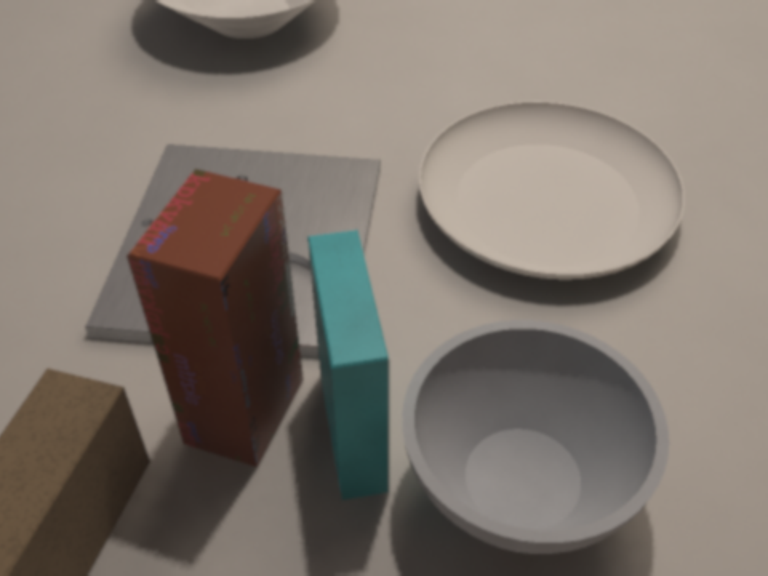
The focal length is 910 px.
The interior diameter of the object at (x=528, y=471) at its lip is 93 mm.
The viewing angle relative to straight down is 43 deg.
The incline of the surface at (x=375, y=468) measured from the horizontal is 90 deg.
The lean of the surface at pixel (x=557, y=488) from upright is 90 deg.
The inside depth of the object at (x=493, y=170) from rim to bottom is 16 mm.
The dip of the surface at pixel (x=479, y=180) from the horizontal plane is 0 deg.
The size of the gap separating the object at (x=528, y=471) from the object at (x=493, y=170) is 65 mm.
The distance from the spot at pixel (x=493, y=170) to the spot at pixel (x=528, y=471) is 204 mm.
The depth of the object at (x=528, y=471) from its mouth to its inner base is 42 mm.
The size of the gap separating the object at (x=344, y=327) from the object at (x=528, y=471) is 5 mm.
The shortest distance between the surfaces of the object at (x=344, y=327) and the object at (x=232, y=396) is 8 mm.
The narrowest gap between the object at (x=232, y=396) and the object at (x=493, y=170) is 105 mm.
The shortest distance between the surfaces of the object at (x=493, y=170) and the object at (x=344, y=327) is 82 mm.
